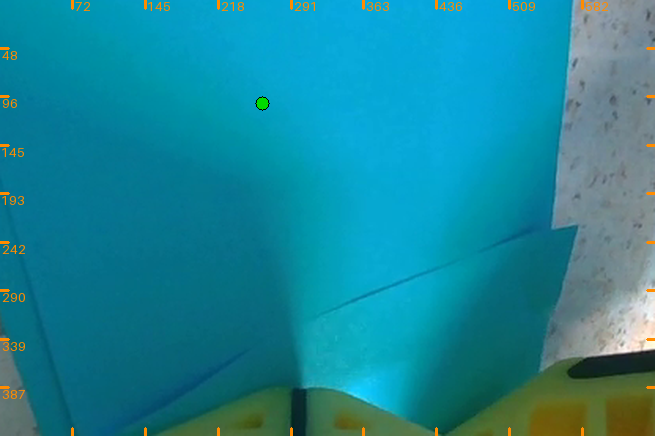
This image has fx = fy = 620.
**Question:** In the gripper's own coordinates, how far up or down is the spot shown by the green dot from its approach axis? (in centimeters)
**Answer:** You need 4.8 centimetres up.

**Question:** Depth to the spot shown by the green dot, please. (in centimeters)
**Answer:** Close to 7.6 centimetres.

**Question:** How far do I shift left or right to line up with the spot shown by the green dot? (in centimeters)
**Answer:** It's 0.5 centimetres left.

